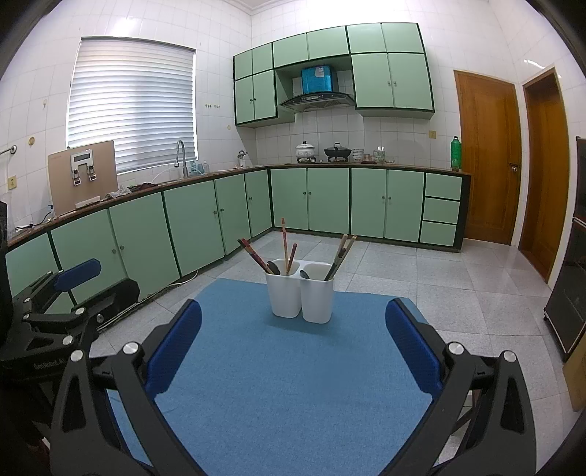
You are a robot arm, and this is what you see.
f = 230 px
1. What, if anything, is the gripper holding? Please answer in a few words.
Nothing.
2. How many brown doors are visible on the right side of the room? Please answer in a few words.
Two doors.
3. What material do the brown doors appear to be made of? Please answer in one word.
Wood.
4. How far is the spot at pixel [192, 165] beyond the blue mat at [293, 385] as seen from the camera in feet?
5.7 feet.
